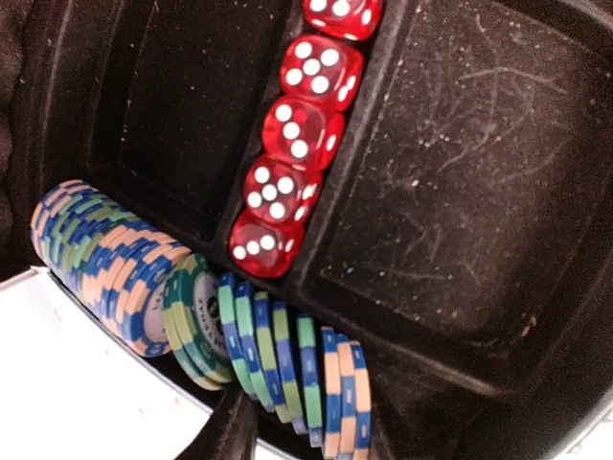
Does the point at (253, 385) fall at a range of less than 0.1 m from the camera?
Yes.
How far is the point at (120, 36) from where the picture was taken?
0.099 m.
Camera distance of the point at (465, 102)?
0.075 m.
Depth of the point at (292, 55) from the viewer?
0.071 m.
